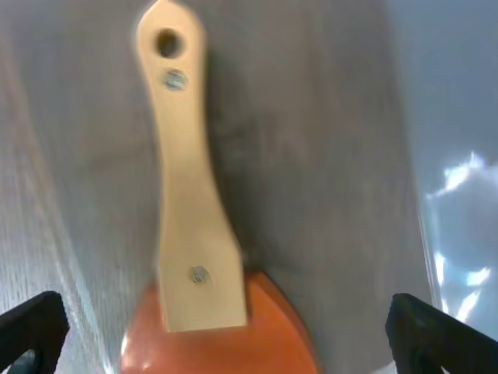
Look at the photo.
The depth of the cream handle is 13.1 centimetres.
Taken left-right from the claw, the cream handle is located 0.8 centimetres to the left.
